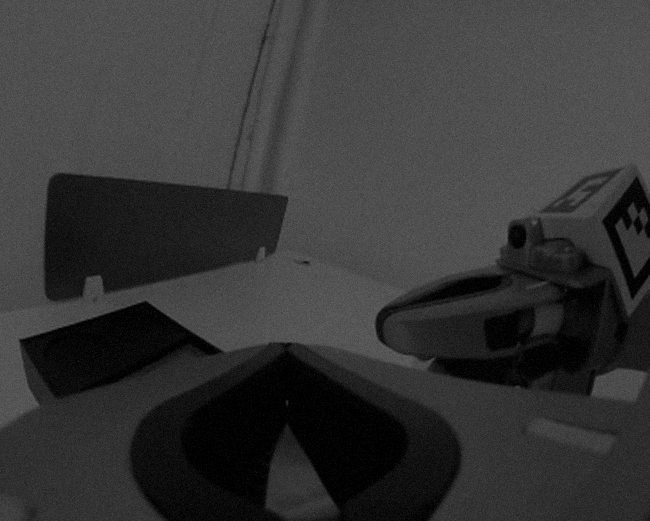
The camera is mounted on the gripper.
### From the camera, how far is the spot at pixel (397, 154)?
101.5 cm.

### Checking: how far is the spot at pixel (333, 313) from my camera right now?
74.6 cm.

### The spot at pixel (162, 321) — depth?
35.9 cm.

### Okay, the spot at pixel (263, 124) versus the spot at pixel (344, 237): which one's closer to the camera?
The spot at pixel (263, 124).

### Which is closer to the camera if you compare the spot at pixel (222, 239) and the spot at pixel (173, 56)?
The spot at pixel (173, 56).

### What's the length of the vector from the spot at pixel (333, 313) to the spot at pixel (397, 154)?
67.0 cm.

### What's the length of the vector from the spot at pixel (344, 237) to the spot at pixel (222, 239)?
55.3 cm.

